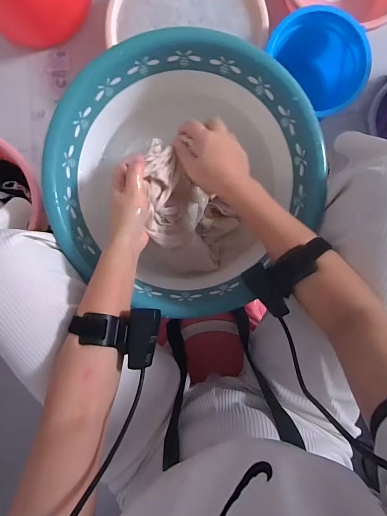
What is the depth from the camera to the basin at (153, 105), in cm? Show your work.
Edge pixels: (184, 27), (184, 317)
Physical span across the view ≈ 42.7 cm
Span in pixels = 317 - 27 = 290 px
Focal length ≈ 340 px
Distance = focal length * physical span / span in pixels = 340 * 42.7 / 290 = 50.1 cm
